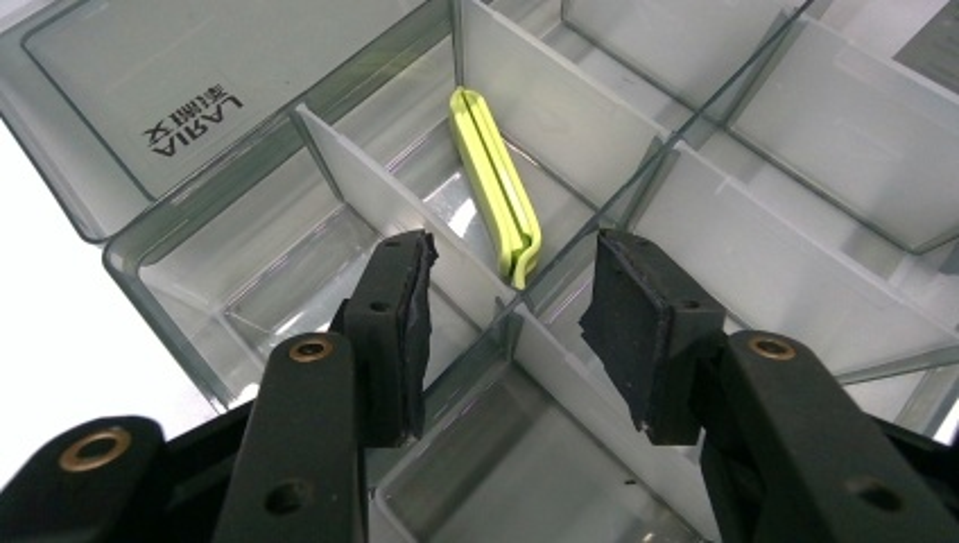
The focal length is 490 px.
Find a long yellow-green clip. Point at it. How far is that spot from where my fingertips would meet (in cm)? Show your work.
Where the fingertips would meet: pixel (523, 280), depth ≈ 11.2 cm
Long yellow-green clip: pixel (498, 188), depth ≈ 12.8 cm
Ahead = object depth - fingertip depth = 12.8 - 11.2 = 1.6 cm
Right of the fingertips ≈ -0.5 cm
Down from the fingertips ≈ -2.3 cm
Straight-line distance = √(ahead² + right² + down²) = √(1.6² + (-0.5)² + (-2.3)²) = 2.8 cm
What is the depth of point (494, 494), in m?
0.114
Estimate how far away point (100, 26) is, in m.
0.171
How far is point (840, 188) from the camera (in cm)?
13.6
